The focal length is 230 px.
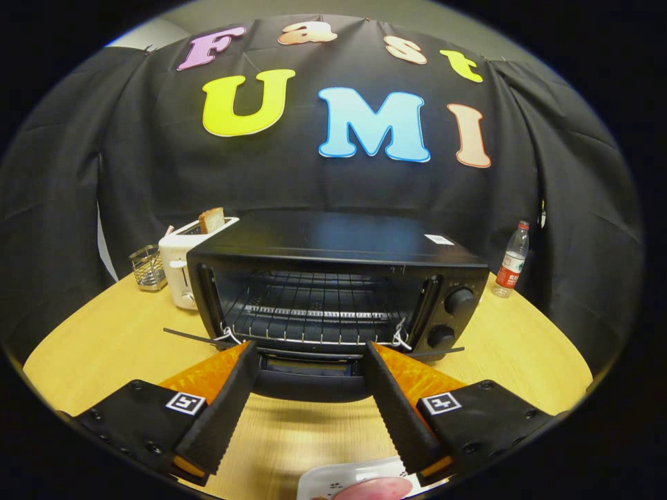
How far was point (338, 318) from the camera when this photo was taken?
0.335m

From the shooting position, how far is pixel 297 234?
27.1cm

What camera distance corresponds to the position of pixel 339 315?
0.341 m

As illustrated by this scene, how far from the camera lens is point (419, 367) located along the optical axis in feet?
0.336

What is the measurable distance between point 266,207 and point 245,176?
0.129m

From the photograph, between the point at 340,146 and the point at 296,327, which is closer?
the point at 296,327

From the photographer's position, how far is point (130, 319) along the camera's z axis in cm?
30.3

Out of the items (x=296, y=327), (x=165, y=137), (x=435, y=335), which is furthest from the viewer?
(x=165, y=137)

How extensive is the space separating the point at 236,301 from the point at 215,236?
120mm

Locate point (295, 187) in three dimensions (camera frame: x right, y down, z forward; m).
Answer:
(-0.108, -0.210, 0.640)

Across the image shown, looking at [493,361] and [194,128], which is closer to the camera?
[493,361]

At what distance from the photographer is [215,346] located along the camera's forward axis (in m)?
0.284

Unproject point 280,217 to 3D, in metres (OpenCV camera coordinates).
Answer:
(-0.085, -0.062, 0.358)

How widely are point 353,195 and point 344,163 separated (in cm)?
11.4

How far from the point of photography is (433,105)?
1.913 feet

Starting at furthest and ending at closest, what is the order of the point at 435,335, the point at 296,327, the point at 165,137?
the point at 165,137 → the point at 296,327 → the point at 435,335

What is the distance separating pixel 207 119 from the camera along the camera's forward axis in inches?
20.90

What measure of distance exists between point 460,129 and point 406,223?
24.26 inches

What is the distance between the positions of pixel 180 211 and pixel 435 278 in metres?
0.749

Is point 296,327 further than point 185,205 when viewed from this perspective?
No

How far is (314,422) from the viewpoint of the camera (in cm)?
18.2

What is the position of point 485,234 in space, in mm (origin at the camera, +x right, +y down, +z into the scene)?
(589, -75, 739)

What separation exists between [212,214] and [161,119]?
578mm
